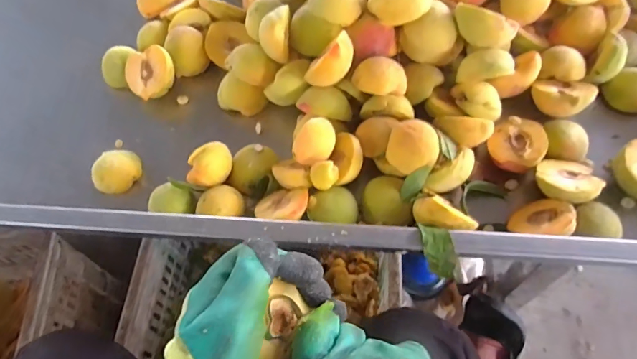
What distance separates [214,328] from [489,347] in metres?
0.569

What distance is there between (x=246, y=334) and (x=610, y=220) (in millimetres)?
384

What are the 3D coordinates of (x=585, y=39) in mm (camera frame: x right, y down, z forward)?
(323, -169, 543)

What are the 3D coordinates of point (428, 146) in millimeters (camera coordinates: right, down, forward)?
(110, -33, 442)

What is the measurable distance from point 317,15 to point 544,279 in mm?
428

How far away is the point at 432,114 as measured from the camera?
1.670 ft

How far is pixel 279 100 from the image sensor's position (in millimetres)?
541

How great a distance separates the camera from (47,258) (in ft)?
2.001

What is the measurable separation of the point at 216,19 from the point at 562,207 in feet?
1.591

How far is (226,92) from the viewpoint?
0.559 metres

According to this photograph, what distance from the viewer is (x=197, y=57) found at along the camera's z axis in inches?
23.30

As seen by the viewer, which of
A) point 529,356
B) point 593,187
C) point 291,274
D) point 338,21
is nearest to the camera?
point 291,274

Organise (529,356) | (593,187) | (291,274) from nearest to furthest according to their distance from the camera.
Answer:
1. (291,274)
2. (593,187)
3. (529,356)

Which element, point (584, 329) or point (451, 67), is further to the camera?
point (584, 329)

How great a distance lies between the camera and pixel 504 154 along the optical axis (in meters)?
0.478

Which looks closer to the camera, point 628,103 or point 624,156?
point 624,156

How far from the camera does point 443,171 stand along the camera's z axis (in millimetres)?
444

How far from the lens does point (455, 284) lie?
766mm

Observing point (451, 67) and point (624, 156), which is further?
point (451, 67)

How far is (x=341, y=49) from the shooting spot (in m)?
0.473

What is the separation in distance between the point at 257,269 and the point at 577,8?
1.709 feet

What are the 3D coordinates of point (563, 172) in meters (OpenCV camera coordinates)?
(0.253, -0.007, 0.457)

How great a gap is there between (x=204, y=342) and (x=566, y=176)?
39.5 centimetres
